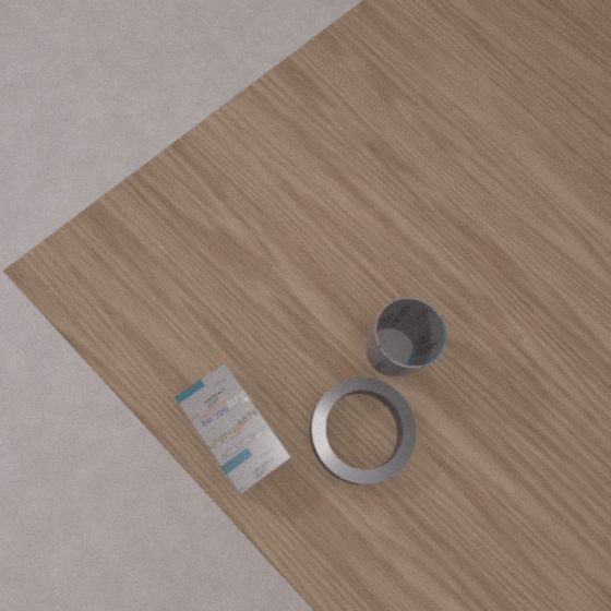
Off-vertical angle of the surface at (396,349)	90 deg
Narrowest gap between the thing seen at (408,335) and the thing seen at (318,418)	8 millimetres
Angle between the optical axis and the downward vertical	19 deg
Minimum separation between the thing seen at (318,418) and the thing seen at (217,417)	26 millimetres
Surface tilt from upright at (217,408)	90 deg
